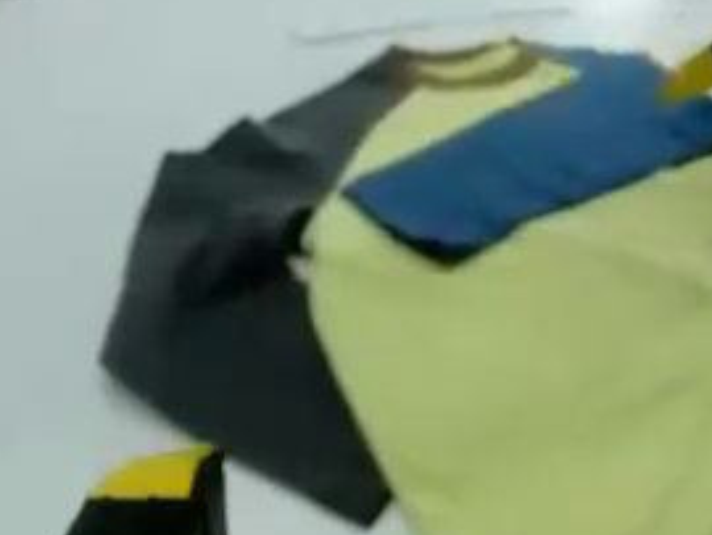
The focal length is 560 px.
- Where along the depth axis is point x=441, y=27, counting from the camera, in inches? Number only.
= 19.5
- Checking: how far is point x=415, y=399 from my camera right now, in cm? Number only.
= 22.4
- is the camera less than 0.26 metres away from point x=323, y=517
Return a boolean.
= True
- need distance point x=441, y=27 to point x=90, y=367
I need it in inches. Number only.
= 16.5
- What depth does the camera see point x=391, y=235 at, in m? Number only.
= 0.291
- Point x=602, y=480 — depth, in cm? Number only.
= 18.5
